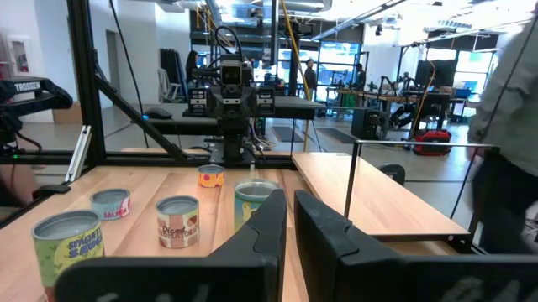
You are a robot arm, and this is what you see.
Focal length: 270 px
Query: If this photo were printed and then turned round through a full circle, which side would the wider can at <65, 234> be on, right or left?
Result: left
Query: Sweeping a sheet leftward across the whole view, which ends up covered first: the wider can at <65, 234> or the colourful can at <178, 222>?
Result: the colourful can
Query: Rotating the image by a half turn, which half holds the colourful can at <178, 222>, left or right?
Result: right
